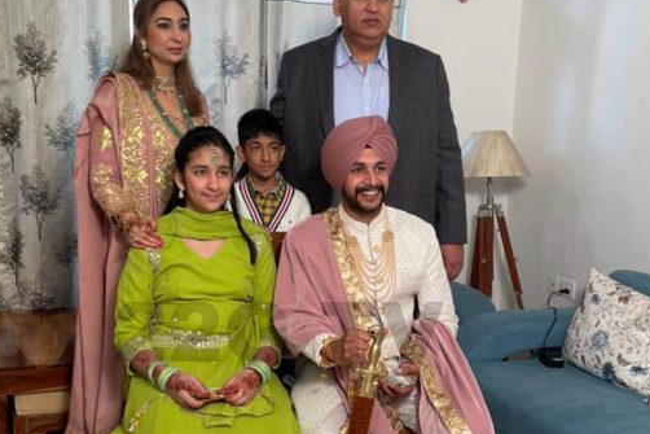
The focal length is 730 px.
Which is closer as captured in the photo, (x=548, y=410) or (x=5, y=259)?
(x=548, y=410)

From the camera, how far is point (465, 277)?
3.72 metres

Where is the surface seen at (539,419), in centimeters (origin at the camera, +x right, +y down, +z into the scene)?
(65, 61, 223)

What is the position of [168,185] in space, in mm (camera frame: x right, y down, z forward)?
(-466, -93, 2158)

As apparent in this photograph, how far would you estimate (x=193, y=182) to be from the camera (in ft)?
6.39

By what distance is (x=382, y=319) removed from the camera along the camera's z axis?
199 centimetres

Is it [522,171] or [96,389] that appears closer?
[96,389]

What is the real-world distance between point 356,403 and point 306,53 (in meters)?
1.31

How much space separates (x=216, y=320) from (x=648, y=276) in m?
1.55

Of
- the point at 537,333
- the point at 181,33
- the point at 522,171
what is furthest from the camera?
the point at 522,171

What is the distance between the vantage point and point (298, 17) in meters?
3.08

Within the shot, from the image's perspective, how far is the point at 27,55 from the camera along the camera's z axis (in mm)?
2774

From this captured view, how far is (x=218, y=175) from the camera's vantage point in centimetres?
195

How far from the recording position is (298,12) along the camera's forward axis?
3079 millimetres

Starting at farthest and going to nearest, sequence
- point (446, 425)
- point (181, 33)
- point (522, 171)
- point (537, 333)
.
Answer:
point (522, 171) → point (537, 333) → point (181, 33) → point (446, 425)

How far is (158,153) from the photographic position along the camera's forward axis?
2.13 meters

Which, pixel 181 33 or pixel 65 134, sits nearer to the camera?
pixel 181 33

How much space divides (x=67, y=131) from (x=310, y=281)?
145 cm

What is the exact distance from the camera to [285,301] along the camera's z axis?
195cm

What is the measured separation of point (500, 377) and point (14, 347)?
5.56 ft

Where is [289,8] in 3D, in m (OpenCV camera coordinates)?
(-0.15, -0.87, 3.06)

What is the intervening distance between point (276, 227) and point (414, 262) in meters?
0.51

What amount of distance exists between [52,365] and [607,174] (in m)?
2.24
